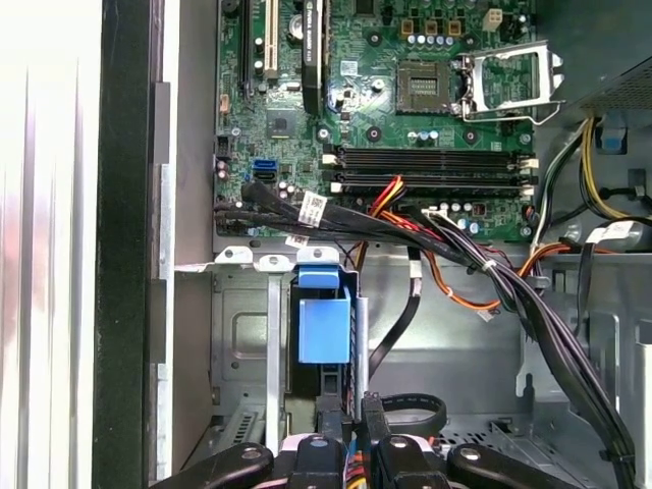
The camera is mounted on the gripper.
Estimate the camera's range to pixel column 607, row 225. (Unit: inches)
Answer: Roughly 9.4 inches from the viewpoint.
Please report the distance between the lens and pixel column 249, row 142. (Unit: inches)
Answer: 12.0 inches.
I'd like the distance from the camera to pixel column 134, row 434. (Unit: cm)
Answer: 14.6 centimeters.
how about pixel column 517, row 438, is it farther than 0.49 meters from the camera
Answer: no
